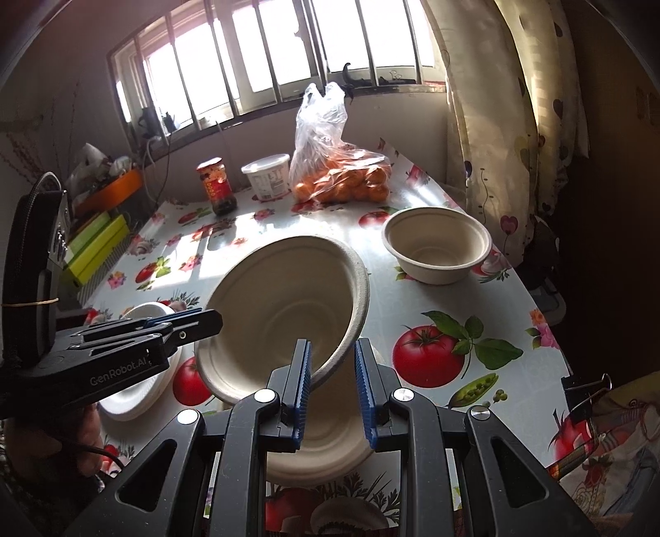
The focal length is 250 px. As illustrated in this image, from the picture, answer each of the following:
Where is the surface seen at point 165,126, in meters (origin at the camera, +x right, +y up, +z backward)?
(-0.570, 0.533, -0.621)

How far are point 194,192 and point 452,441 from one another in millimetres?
915

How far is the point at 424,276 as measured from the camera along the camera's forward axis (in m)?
0.257

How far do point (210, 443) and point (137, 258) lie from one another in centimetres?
65.6

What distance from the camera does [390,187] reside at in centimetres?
50.6

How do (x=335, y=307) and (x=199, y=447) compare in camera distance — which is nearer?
(x=199, y=447)

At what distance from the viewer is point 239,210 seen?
1.884 feet

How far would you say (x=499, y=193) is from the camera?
42.7cm

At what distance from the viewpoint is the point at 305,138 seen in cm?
45.1

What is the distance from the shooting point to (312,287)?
19.6 centimetres

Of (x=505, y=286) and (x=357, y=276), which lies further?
(x=505, y=286)

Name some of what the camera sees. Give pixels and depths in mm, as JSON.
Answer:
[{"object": "held bowl", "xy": [281, 310], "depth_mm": 202}, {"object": "curtain", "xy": [495, 145], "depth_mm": 382}]

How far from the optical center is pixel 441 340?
22.6 centimetres

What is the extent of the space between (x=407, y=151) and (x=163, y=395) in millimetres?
813

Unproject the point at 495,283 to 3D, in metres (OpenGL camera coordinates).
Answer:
(0.199, -0.003, -0.257)

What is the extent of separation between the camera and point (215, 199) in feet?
1.805

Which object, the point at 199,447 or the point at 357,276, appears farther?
the point at 357,276

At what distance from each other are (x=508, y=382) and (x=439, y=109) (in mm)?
750
